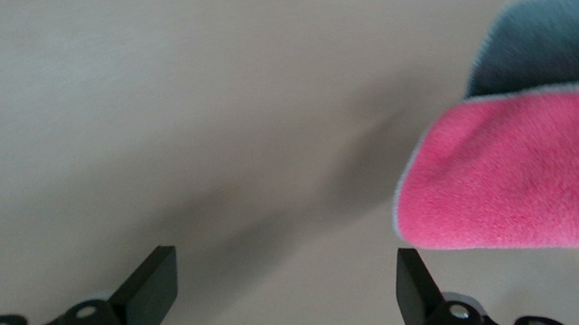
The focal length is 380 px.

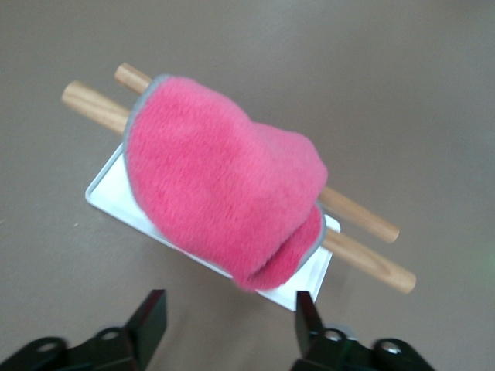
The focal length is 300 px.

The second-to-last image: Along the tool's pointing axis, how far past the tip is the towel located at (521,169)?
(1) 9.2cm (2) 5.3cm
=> 2
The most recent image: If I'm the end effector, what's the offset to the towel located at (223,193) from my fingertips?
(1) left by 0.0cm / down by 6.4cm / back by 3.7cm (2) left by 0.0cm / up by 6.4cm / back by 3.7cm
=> 2
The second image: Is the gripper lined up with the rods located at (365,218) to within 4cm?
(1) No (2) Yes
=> 1
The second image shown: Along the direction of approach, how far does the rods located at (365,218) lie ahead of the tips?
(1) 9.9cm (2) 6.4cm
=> 2
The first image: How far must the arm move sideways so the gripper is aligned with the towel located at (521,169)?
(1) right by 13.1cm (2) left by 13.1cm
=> 1
